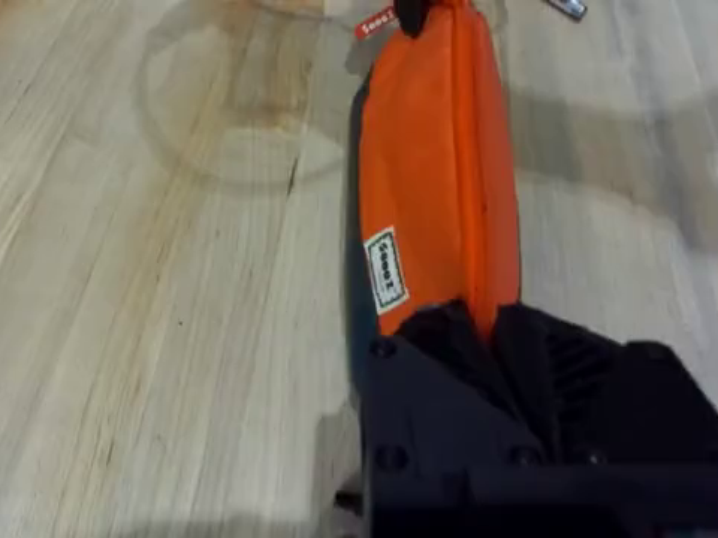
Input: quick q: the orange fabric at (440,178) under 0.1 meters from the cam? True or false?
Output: False.
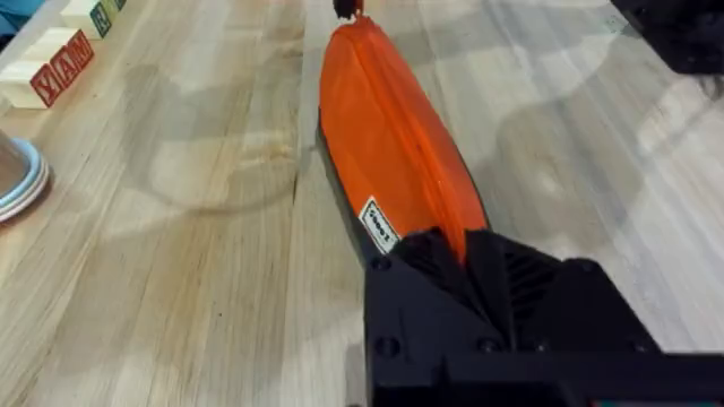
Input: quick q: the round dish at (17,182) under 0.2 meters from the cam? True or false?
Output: False.
